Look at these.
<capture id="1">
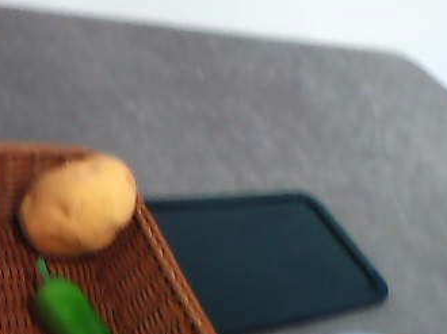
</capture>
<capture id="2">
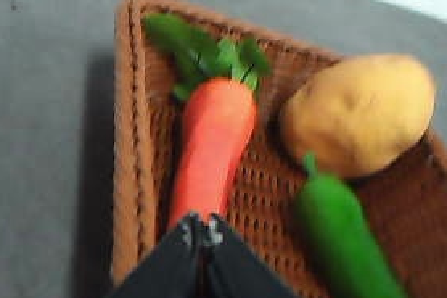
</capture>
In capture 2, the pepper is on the right.
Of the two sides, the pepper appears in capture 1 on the left.
